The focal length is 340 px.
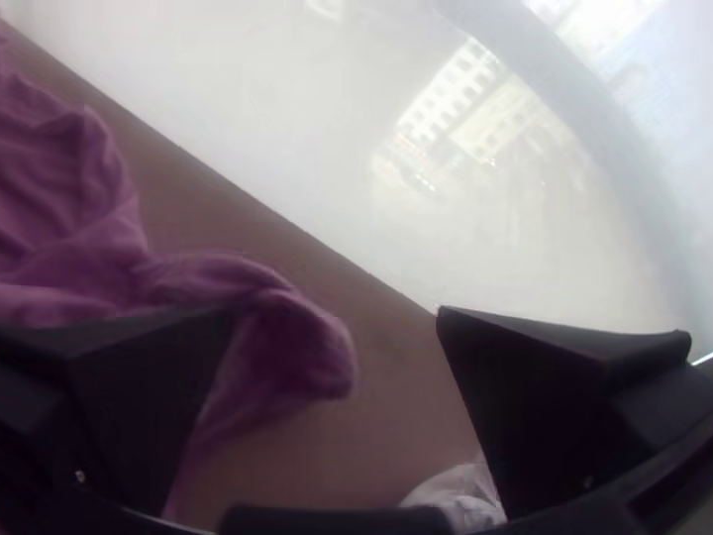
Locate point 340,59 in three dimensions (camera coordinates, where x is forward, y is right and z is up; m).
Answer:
(0.266, -0.013, 0.186)

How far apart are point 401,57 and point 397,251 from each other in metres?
0.170

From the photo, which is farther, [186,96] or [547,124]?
[547,124]

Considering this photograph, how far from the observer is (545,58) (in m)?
0.237

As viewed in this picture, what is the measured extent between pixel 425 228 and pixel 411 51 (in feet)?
0.517

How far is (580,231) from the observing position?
0.307 m

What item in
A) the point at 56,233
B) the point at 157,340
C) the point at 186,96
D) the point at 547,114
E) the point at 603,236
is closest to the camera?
the point at 157,340

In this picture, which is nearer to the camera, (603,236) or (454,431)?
(454,431)

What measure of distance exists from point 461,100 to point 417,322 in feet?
0.643

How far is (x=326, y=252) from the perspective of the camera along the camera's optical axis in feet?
0.744

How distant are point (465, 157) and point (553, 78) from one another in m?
0.121

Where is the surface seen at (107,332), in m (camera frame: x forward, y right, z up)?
(0.052, -0.047, -0.014)

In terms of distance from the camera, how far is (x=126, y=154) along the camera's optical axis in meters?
0.176

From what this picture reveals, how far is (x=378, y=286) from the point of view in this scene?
0.778 feet

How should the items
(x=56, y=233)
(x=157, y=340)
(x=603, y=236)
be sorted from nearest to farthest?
(x=157, y=340) < (x=56, y=233) < (x=603, y=236)

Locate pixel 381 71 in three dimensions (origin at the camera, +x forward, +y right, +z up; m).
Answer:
(0.267, 0.024, 0.173)

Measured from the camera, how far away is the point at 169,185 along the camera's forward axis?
187 millimetres

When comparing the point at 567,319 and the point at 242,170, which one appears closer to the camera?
the point at 242,170

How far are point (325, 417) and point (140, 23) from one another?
0.375 meters

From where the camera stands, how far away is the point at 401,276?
0.828 feet

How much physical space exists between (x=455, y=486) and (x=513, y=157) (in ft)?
0.918

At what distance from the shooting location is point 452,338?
10.1 centimetres

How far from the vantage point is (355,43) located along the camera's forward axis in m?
0.256
